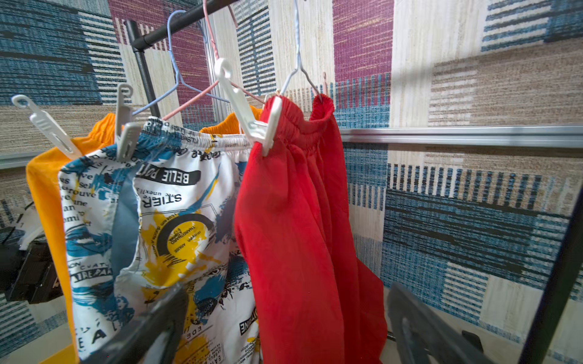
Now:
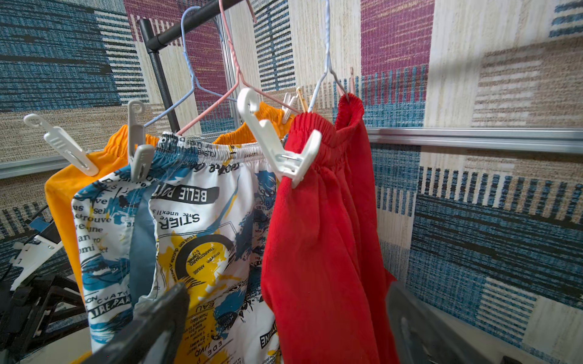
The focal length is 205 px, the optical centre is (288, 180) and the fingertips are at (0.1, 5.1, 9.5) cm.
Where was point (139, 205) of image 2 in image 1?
[123, 183]
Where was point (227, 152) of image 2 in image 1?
[209, 140]
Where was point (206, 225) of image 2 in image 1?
[188, 204]
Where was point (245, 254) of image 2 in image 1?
[225, 238]
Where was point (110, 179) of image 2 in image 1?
[97, 155]
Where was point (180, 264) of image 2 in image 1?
[162, 242]
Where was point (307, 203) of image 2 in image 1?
[276, 169]
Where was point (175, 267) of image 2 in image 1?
[157, 244]
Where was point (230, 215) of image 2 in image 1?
[211, 198]
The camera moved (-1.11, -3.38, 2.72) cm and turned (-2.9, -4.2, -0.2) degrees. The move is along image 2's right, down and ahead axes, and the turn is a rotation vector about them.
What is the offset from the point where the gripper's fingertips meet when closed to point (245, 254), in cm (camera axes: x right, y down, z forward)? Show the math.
Match in image 1: (225, 238)
Lens distortion: small
Corrected for the turn = (225, 238) rotated by (2.9, 4.2, 0.2) degrees = (242, 226)
Disparity in y = 226 - 254 = -28 px
Pixels from centre = 226 - 180 = 46 px
Depth = (focal length * move down - pixels from centre * move ahead) / disparity = (205 * (-3.38) - 46 * 2.72) / (-28) = (-692.9 - 125.12) / (-28) = -818.02 / (-28) = 29.2 cm
Right of the camera ~ -6.1 cm
Down from the camera ~ 10.0 cm
From the fingertips = (right, down, depth) - fingertips = (-6.1, 10.0, 29.2) - (0.1, 5.1, 9.5) = (-6.2, 4.9, 19.7) cm
Between the fingers? no
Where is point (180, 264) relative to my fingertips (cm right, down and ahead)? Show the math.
Match in image 1: (162, 242)
Lens distortion: small
Corrected for the turn = (162, 242) rotated by (2.9, 4.2, 0.2) degrees = (183, 228)
Disparity in y = 228 - 264 = -36 px
Pixels from centre = 228 - 180 = 48 px
Depth = (focal length * move down - pixels from centre * move ahead) / disparity = (205 * (-3.38) - 48 * 2.72) / (-36) = (-692.9 - 130.56) / (-36) = -823.46 / (-36) = 22.9 cm
Right of the camera ~ -12.0 cm
Down from the camera ~ 8.8 cm
From the fingertips = (right, down, depth) - fingertips = (-12.0, 8.8, 22.9) - (0.1, 5.1, 9.5) = (-12.1, 3.7, 13.4) cm
Between the fingers? no
